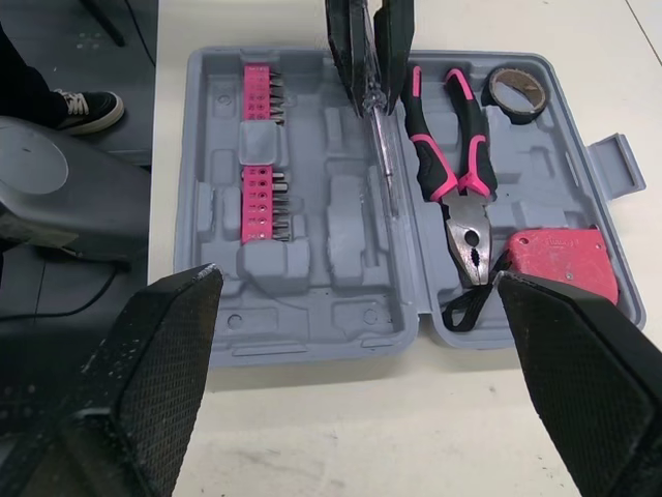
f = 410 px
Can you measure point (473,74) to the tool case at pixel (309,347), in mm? 214
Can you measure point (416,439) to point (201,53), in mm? 253
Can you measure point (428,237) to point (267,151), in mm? 102
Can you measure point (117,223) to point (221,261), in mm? 199
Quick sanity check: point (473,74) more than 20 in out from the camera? No.
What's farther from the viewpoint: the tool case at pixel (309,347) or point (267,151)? point (267,151)
